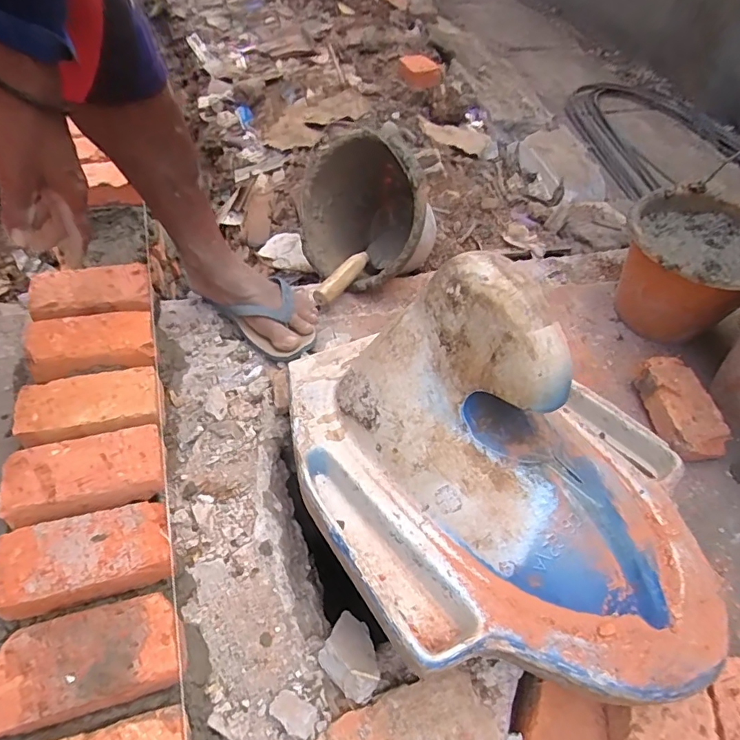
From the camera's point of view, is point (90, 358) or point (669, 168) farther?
point (669, 168)

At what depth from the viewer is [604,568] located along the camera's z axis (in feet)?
1.334

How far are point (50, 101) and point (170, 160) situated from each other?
239mm

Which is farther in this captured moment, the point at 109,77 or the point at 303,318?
the point at 303,318

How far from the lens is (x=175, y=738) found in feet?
1.261

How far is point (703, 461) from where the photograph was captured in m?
0.689

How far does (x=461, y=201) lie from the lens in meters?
1.195

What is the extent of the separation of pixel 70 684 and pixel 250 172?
3.933 ft

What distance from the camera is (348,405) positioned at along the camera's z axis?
534mm

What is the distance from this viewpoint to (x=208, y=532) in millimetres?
570

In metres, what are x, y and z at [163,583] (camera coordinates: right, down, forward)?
(-0.214, 0.222, 0.497)

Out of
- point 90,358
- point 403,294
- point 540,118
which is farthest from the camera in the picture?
point 540,118

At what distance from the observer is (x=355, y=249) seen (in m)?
0.997

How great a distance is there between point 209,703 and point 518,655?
295 mm

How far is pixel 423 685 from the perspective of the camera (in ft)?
1.448

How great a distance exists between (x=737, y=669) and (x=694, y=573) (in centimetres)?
13.7

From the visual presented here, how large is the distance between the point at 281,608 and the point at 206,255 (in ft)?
1.687

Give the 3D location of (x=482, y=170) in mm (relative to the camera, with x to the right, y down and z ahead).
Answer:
(297, -517, 1319)

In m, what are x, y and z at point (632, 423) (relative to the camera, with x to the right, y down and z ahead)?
(0.326, 0.068, 0.594)

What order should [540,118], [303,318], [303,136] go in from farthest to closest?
[540,118], [303,136], [303,318]

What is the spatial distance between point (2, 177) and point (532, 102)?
5.443 feet

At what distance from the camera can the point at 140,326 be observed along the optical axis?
68.7 centimetres

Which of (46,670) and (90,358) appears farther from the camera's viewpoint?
(90,358)
